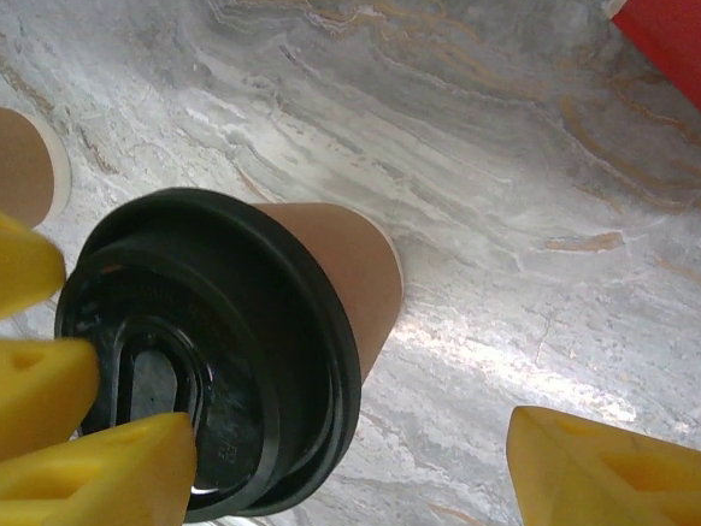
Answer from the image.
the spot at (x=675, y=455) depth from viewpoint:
7.1 centimetres
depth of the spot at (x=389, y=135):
18.2 centimetres
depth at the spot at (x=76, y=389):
9.1 centimetres
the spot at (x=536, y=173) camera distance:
16.5 centimetres
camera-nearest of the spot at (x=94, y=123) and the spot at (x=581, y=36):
the spot at (x=581, y=36)
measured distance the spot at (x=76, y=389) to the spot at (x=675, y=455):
10.4 centimetres
